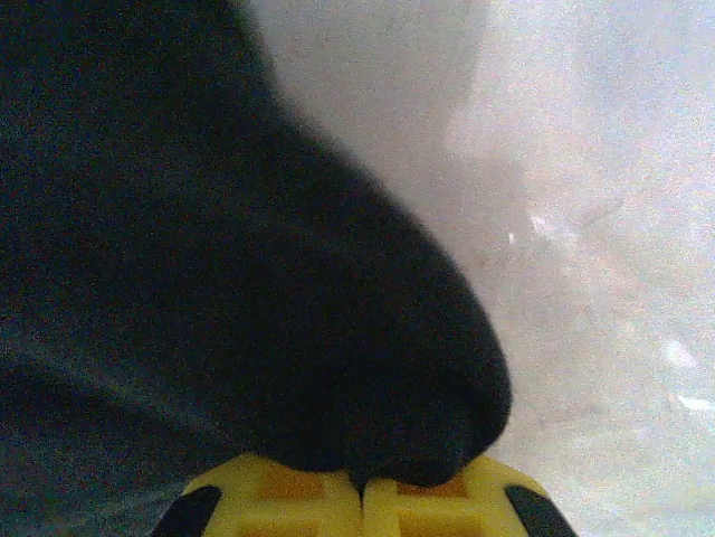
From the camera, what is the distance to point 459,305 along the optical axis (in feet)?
0.250

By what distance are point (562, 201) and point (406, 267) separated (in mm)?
26

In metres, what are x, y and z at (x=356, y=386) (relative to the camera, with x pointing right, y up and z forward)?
(0.001, -0.020, 0.077)

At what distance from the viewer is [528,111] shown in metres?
0.062

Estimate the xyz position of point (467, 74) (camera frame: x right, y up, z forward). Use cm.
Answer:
(1.6, 2.7, 6.0)

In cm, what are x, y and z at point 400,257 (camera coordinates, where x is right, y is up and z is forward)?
(0.8, 0.2, 7.3)

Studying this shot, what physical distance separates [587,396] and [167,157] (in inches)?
3.46

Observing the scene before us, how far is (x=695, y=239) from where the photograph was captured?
0.231 feet

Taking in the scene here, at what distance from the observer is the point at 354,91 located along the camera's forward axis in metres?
0.062

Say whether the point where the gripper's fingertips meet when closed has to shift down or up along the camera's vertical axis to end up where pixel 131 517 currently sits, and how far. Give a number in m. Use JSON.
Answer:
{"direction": "down", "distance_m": 0.026}

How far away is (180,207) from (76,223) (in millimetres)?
18

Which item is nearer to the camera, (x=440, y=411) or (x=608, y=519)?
(x=440, y=411)

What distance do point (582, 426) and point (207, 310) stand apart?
3.08 inches

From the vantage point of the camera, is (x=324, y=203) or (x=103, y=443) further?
(x=103, y=443)

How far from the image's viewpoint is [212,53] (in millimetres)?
60

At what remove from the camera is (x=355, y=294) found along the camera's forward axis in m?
0.074

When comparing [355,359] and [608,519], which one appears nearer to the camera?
[355,359]

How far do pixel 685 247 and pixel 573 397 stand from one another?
0.113 feet

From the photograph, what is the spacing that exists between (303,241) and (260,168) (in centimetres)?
1.3

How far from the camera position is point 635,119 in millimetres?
62

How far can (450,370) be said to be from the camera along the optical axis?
0.079 metres

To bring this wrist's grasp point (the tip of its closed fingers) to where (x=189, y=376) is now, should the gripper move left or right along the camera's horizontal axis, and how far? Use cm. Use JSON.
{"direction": "left", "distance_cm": 3.1}

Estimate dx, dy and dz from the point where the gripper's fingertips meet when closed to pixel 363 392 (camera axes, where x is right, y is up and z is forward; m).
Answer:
(0.000, 0.014, -0.017)

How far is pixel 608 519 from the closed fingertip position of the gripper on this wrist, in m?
0.065

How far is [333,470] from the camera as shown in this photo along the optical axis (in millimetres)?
69
